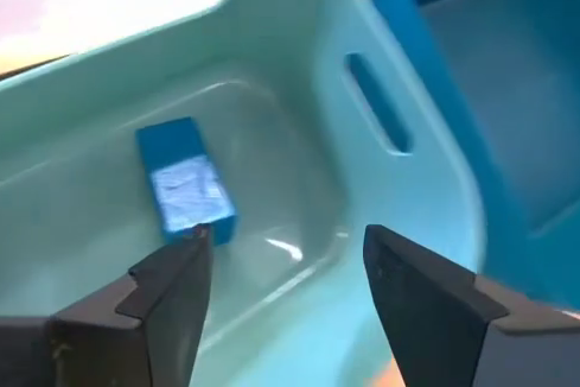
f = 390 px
Query: left or right of the jaws: the blue block near (191, 197)
A. right
B. left
Result: B
Query: From the camera, how far is the blue block near (191, 197)?
A. 7 inches
B. 10 inches
Result: A
Query: Straight-line distance, gripper fingertips to the teal bin near (19, 219)?
A. 7 inches
B. 5 inches
C. 4 inches
Result: B
